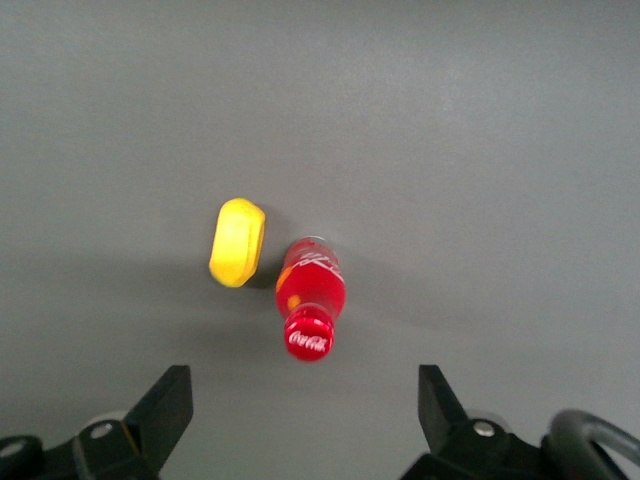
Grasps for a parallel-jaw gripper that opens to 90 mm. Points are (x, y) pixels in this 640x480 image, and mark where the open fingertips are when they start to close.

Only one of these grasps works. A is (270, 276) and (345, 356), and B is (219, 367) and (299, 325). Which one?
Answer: A

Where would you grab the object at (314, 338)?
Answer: [[260, 301], [359, 324]]

